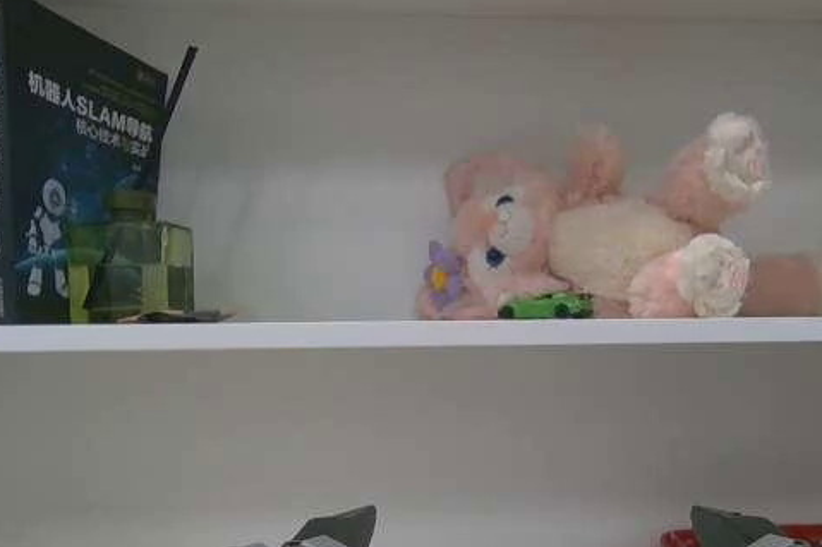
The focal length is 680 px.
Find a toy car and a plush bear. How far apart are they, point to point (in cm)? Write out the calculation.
Toy car: pixel (548, 304), depth ≈ 55.6 cm
Plush bear: pixel (610, 244), depth ≈ 60.2 cm
Difference across the image ≈ 8.2 cm
Depth difference = 60.2 - 55.6 = 4.6 cm
Total distance = sqrt(difference across the image^2 + depth difference^2) = sqrt(8.2^2 + 4.6^2) = 9.4 cm
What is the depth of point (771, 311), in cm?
68.0
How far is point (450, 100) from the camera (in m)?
0.71
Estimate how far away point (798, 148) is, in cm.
73.3
